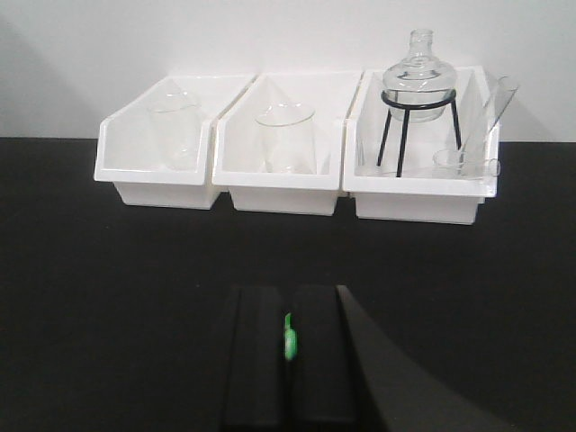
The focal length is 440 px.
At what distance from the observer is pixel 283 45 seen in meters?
0.644

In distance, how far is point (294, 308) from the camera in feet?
0.343

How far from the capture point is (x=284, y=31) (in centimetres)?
63.3

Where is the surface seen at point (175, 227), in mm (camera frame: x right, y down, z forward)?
(-138, 32, 550)

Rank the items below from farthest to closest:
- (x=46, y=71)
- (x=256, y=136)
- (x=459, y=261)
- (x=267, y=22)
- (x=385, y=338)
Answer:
(x=46, y=71)
(x=267, y=22)
(x=256, y=136)
(x=459, y=261)
(x=385, y=338)

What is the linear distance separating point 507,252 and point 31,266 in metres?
0.519

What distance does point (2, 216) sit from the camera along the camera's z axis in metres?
0.619

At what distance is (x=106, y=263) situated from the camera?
50.6cm

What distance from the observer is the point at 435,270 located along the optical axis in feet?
1.443

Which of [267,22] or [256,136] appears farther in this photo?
[267,22]

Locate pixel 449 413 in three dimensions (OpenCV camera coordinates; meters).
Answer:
(0.024, 0.032, 0.067)

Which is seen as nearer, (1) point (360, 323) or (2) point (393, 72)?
(1) point (360, 323)

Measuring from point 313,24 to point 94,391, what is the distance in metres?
0.512

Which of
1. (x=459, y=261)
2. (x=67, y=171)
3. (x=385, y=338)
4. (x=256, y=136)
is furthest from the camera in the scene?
(x=67, y=171)

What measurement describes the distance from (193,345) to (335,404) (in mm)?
344

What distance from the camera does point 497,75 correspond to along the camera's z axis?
60.0cm

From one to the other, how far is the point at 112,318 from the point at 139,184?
0.193 m

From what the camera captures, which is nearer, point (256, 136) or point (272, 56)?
point (256, 136)

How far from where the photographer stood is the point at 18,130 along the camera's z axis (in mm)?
856

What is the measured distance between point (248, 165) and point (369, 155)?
0.551 feet

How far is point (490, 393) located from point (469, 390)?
0.015 meters

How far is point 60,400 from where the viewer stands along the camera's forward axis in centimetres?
36.3

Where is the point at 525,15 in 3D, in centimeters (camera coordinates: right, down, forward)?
(29.2, -22.9, 55.2)
